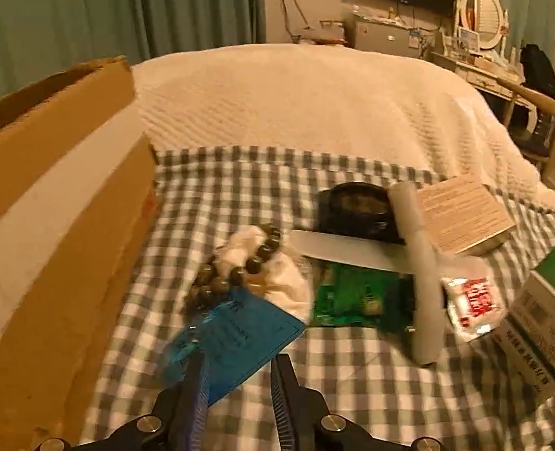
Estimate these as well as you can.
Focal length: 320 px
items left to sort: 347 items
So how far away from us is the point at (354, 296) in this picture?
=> 0.208 metres
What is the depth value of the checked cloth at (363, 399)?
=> 0.160 metres
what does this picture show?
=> it shows a gripper reaching toward a mix of small items on a checkered cloth in a bedroom-like space.
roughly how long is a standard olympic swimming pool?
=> an olympic swimming pool is 50 metres long.
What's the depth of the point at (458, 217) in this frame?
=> 0.246 metres
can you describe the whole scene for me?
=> a checkered cloth is covered with assorted small items, including a blue packet, a string of dark beads, a green packet and a red and white sachet. a cardboard box stands on the left, and dark gripper fingers reach in from the bottom. behind it all there's a cream-coloured bed cover, with curtains and a dressing table with a mirror further back.
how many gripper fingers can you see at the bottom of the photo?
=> there are two gripper fingers.
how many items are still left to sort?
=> 347 items
